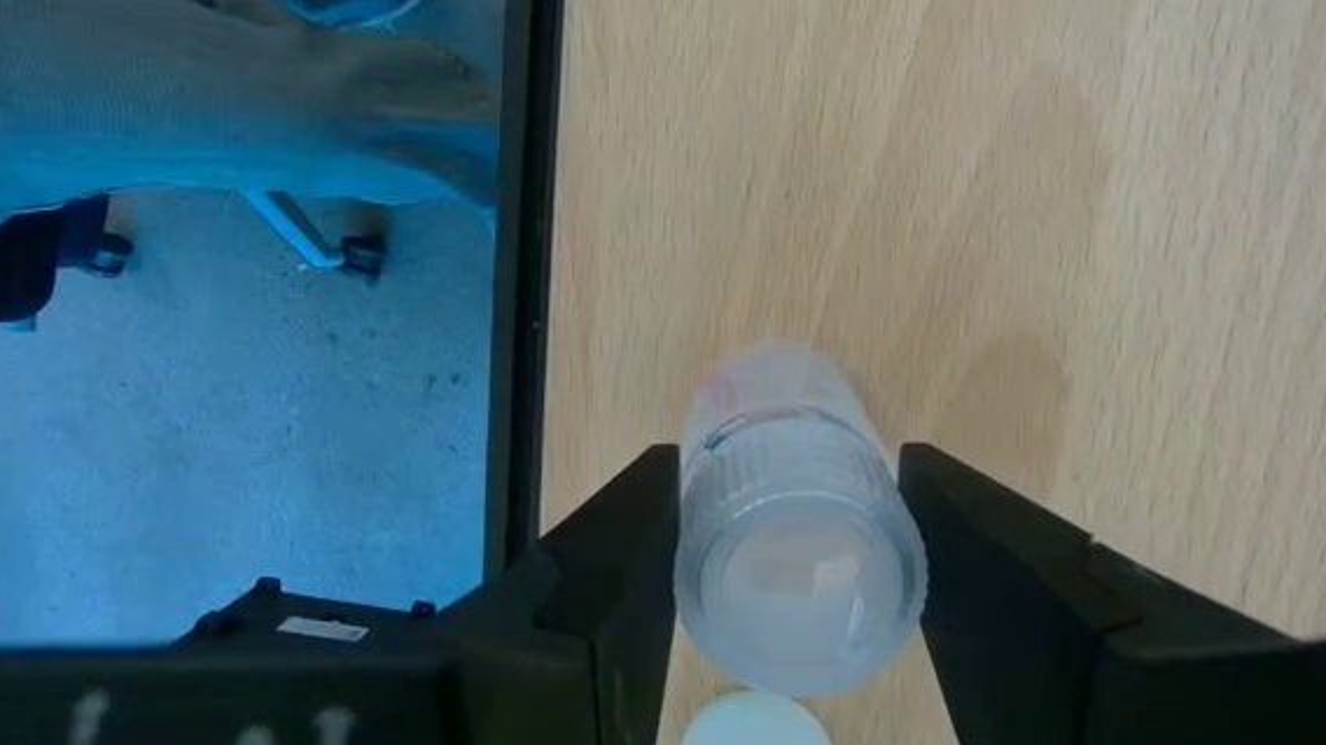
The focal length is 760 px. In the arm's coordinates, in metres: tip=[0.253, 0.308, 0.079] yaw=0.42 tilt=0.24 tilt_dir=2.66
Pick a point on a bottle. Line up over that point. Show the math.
Bottle: pixel (799, 566)
Spot straight below the gripper: (808, 476)
Offset right in the image: about 0.000 m
Offset up in the image: about -0.002 m
Image right, in the arm's axes = (cos(yaw), sin(yaw)) = (cos(0.42), sin(0.42)) = (0.913, 0.408)
Image up, in the arm's axes = (-sin(yaw), cos(yaw)) = (-0.408, 0.913)
Move = offset right * image right + offset up * image up = 0.000 * (0.913, 0.408) + (-0.002) * (-0.408, 0.913) = (0.001, -0.002) m
Target = tip + move = (0.253, 0.308) + (0.001, -0.002) = (0.254, 0.306) m
Distance to move = sqrt(0.001^2 + (-0.002)^2) = 0.002 m
Lined up before the move (within 0.02 m)? 0.002 < 0.02, so yes
